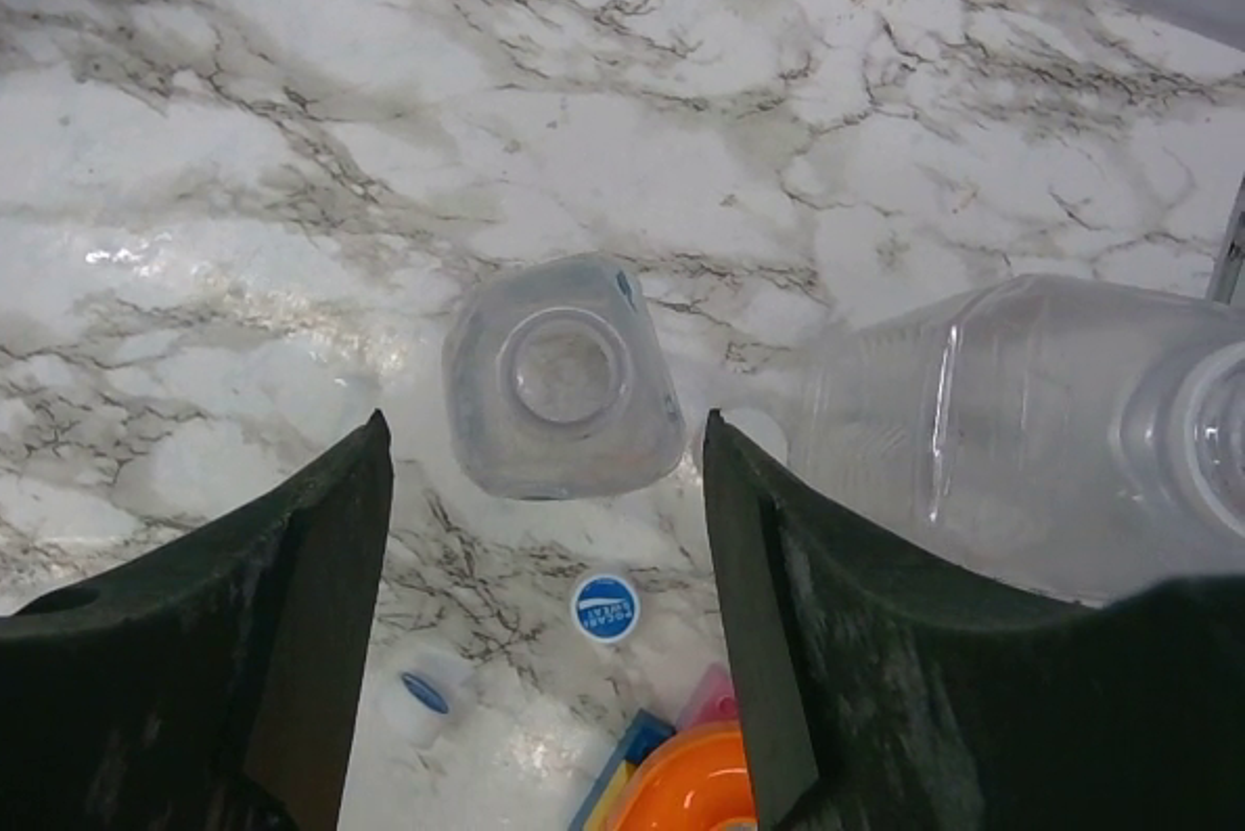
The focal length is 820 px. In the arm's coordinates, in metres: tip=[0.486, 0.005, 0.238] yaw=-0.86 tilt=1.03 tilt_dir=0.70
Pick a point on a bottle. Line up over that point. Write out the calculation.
Bottle: pixel (1038, 428)
Spot straight below the gripper: (552, 448)
Offset right in the image ≈ 0.112 m
Offset up in the image ≈ 0.003 m
Image right, in the arm's axes = (cos(yaw), sin(yaw)) = (cos(-0.86), sin(-0.86)) = (0.652, -0.758)
Image up, in the arm's axes = (-sin(yaw), cos(yaw)) = (0.758, 0.652)
Move = offset right × image right + offset up × image up = 0.112 × (0.652, -0.758) + 0.003 × (0.758, 0.652) = (0.075, -0.083) m
Target = tip + move = (0.486, 0.005) + (0.075, -0.083) = (0.561, -0.078) m
Length of the move = √(0.075² + (-0.083)²) = 0.112 m
Lined up before the move (within 0.02 m)? 0.112 ≥ 0.02, so no
